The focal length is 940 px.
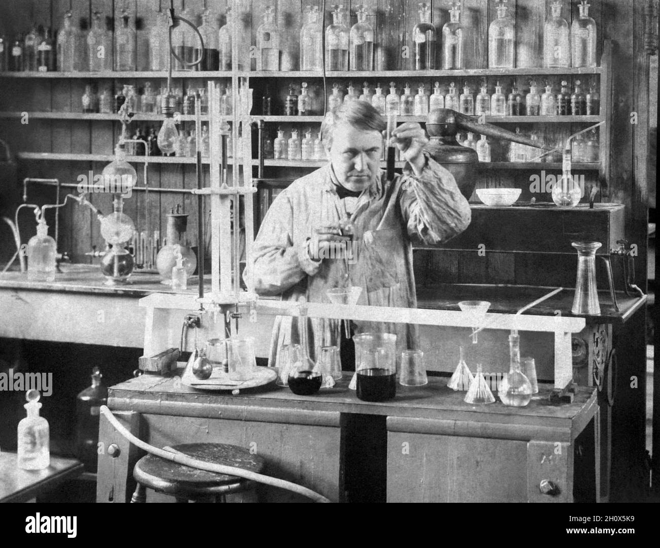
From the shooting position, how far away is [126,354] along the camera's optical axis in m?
4.20

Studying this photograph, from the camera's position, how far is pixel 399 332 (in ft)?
10.7

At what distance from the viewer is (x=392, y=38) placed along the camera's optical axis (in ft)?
13.3

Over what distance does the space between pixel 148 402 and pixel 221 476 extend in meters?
0.42

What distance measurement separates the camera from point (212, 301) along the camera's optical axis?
2.49m

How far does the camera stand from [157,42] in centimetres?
432

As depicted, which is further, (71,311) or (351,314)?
(71,311)

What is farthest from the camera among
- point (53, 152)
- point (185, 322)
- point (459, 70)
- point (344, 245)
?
point (53, 152)

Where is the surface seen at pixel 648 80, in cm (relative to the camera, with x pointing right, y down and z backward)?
(124, -76, -366)

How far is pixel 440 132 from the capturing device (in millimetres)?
3555

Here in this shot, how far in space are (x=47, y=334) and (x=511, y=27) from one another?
2341mm

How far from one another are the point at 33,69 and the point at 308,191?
1814 millimetres

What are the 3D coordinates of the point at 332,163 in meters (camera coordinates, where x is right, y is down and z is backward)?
(0.01, -0.38, -3.21)

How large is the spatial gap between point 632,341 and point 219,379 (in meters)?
1.90

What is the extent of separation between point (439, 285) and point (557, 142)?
0.77 m

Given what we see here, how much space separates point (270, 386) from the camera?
264 centimetres

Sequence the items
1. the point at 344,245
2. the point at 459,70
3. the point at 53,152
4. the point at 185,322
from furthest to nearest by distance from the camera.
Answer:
the point at 53,152, the point at 459,70, the point at 344,245, the point at 185,322

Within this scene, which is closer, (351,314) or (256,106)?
(351,314)

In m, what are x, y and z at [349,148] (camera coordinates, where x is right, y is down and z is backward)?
(0.06, -0.42, -3.14)

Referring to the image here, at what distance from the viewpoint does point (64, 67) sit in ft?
14.5

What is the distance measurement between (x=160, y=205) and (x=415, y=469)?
2.46m

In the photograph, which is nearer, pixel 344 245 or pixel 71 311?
pixel 344 245

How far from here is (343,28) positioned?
404cm
